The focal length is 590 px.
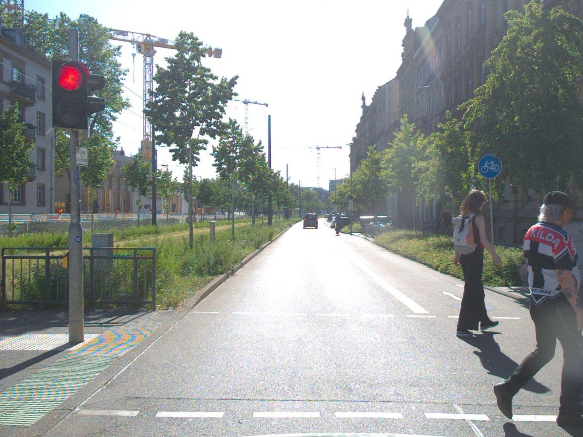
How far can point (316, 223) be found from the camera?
242 ft

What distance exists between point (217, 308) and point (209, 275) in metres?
3.14

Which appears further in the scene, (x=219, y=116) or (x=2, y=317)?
(x=219, y=116)

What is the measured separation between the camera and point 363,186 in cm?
5641

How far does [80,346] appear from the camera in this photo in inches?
275

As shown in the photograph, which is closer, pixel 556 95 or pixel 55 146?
pixel 556 95

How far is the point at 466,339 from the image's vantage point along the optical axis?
299 inches

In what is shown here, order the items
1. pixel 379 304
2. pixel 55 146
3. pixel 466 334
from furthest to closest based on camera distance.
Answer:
pixel 55 146, pixel 379 304, pixel 466 334

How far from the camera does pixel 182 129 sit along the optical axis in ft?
53.0

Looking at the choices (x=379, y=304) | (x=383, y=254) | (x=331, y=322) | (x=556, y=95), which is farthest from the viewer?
(x=383, y=254)

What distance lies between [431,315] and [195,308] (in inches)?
153

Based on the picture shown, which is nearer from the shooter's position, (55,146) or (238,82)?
(238,82)

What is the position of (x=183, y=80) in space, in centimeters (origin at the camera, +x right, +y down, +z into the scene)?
(-288, -351, 1582)

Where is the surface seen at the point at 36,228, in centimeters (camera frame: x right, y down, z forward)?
(-1307, 47, 3082)

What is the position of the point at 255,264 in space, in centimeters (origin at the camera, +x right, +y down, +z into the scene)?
(-112, 139, 1874)

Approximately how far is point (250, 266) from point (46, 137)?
4543 centimetres

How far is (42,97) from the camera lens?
5628 cm

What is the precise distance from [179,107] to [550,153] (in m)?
9.70

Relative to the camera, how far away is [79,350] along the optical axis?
6721mm

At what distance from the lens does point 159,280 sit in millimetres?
10819

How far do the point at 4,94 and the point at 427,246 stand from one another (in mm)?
40152

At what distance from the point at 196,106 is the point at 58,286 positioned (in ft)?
28.4

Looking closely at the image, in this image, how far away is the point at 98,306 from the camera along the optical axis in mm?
9706
